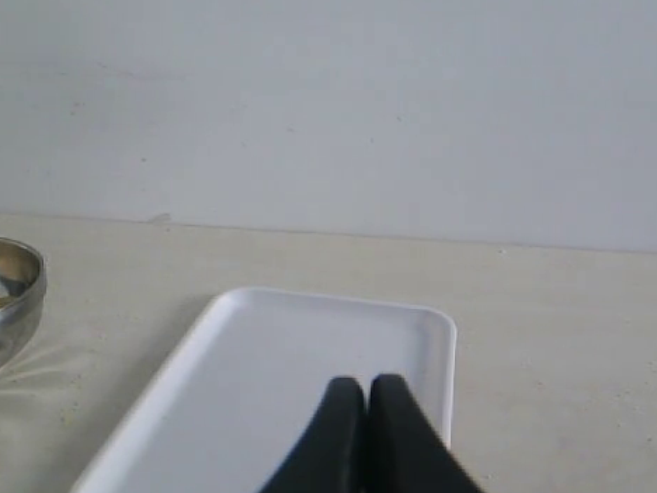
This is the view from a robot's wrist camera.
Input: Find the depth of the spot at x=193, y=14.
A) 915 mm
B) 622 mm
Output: B
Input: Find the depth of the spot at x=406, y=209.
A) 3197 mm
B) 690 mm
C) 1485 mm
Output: B
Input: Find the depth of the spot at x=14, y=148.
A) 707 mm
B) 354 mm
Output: A
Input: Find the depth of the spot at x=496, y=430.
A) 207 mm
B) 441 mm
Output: B
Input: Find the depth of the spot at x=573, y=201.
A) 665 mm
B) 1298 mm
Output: A
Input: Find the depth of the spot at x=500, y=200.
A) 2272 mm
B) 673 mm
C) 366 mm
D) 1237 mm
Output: B
